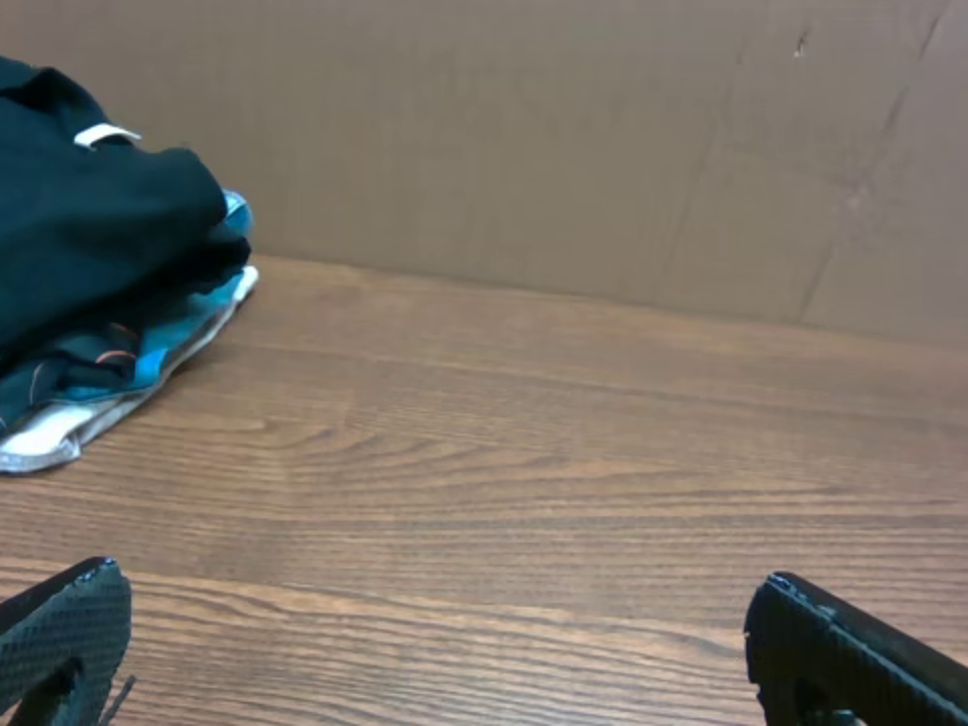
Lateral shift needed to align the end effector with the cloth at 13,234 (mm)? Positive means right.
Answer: -202
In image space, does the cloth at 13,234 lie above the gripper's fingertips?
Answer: yes
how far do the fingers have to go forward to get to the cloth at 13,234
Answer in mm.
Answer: 230
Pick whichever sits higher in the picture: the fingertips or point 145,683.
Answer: the fingertips
